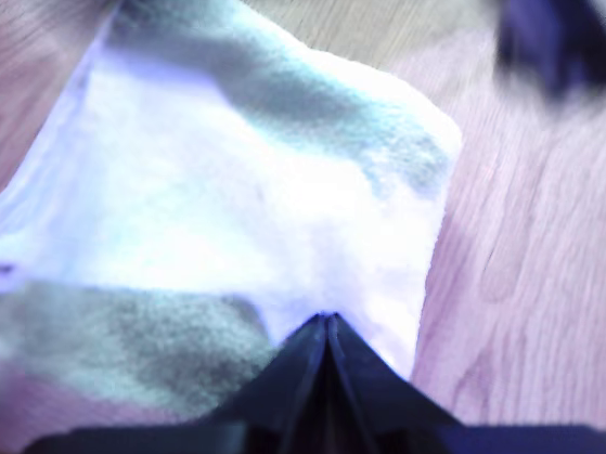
Q1. The surface at (459,26) — depth?
A1. 8.7 in

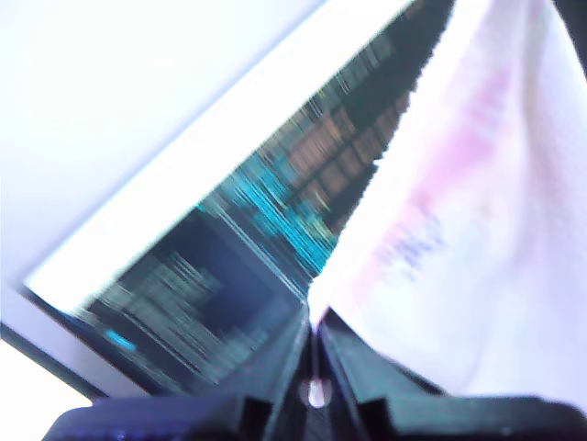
Q2. The surface at (18,105) — depth?
A2. 8.8 in

